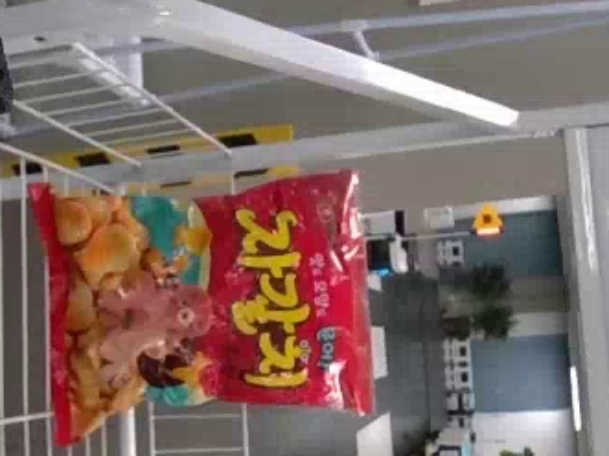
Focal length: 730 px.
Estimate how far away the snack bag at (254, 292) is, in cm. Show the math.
Real size: about 21.7 cm
Opposite edges: (52, 314), (365, 281)
Size in pixels = sqrt((365 - 52)^2 + (314 - 281)^2) = 315 px
Depth = focal length * real size / size in pixels = 730 * 21.7 / 315 = 50.3 cm
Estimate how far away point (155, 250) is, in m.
0.481
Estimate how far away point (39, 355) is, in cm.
76.3
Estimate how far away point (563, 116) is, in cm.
49.9
